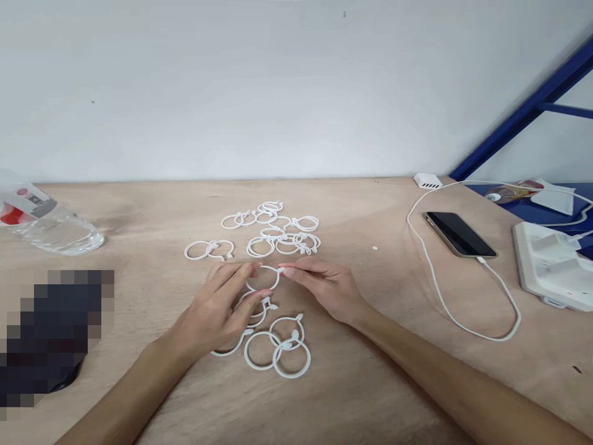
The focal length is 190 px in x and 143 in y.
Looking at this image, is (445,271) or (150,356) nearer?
(150,356)

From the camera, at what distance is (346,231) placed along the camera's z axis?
39.9cm

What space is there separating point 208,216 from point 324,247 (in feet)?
0.840

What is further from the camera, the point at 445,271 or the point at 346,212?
the point at 346,212

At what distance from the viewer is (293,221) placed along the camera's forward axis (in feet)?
1.286

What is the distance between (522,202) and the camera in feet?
2.220

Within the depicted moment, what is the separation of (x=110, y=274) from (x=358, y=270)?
0.366 meters

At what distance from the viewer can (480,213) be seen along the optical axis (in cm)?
49.6

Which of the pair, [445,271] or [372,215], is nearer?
[445,271]

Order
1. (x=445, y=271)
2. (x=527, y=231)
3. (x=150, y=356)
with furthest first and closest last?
(x=527, y=231), (x=445, y=271), (x=150, y=356)

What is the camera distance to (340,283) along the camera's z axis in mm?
238

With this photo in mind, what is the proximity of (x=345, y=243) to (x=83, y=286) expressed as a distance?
419 mm

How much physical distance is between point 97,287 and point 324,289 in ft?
1.010

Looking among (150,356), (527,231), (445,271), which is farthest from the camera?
(527,231)

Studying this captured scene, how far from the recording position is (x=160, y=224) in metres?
0.368

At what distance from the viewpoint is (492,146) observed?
0.548 meters

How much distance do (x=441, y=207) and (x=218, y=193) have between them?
556 millimetres

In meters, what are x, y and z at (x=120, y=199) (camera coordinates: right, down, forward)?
(-0.397, -0.068, 0.410)

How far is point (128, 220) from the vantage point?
37.0cm

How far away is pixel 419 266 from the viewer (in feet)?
1.151

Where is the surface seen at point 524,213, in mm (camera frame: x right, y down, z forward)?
(744, -40, 664)

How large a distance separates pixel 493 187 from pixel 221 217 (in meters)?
0.828

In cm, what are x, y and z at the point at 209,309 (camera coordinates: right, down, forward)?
(-8.8, 11.5, 18.9)
